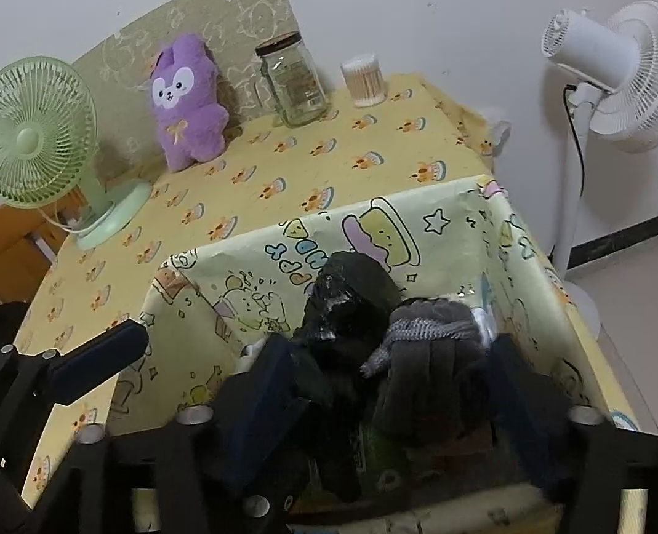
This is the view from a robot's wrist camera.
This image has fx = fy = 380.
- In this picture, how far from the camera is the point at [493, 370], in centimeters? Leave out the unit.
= 9.6
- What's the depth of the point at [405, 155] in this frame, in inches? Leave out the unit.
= 15.8
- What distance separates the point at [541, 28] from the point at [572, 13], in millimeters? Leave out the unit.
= 167
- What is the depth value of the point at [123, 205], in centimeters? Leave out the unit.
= 57.0
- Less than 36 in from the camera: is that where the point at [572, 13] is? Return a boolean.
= True
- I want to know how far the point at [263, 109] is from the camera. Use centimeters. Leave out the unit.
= 66.4
